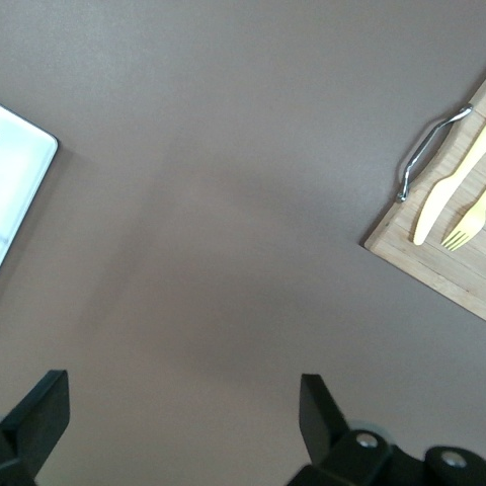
The forward distance from the fingertips along the tool axis to the cutting board near 484,275 is 288 mm.
In the wrist view, the vertical jog that puts the tool tip in line with the cutting board near 484,275 is 4 mm up.
To center on the cutting board near 484,275, the arm must translate right.
